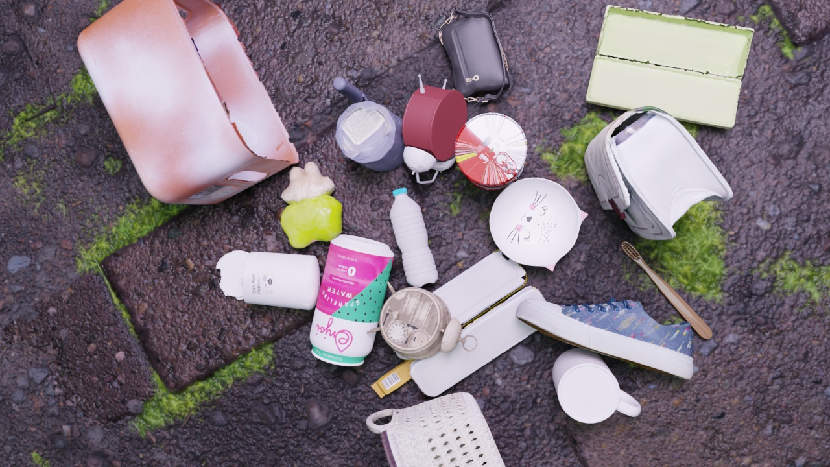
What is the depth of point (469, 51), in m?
0.770
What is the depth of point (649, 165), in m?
0.651
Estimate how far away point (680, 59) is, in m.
0.753
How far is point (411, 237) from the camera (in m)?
0.798
